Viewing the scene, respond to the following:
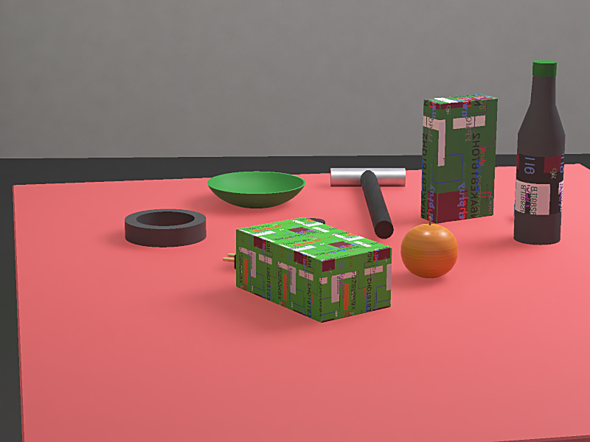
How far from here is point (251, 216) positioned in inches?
81.80

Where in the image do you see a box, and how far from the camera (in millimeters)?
(459, 158), 2036 millimeters

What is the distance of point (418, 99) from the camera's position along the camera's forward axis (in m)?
5.418

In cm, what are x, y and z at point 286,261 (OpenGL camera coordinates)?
(-0.9, -4.4, -166.6)

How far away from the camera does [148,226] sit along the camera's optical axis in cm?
192.7

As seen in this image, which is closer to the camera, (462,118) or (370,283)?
(370,283)

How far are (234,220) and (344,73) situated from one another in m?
3.375

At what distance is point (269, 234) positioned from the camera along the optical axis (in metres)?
1.716

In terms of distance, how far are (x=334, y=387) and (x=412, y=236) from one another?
0.376 meters

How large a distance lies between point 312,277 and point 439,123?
0.454 metres

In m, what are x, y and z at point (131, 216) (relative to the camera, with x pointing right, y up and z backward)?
(-0.212, 0.005, -1.974)

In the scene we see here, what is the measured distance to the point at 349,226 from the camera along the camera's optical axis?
2026mm

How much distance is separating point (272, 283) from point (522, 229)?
0.407 metres

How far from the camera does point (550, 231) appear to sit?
1938mm

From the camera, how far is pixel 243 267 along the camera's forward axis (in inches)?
68.48

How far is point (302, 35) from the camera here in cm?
533.6

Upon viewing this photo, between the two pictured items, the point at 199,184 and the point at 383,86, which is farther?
the point at 383,86

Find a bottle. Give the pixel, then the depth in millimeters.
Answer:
(540, 163), 1913 millimeters
